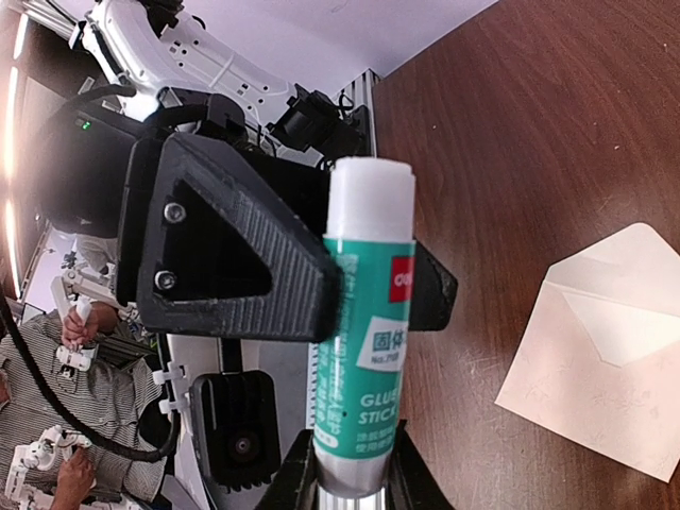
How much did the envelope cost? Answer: The photo can't show what the envelope cost.
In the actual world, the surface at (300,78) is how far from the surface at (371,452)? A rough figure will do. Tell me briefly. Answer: 75cm or so.
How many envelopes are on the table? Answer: One
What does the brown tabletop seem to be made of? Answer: Wood, or a wood-look laminate
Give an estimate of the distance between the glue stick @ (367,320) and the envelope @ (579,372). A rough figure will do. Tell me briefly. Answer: About 25cm.
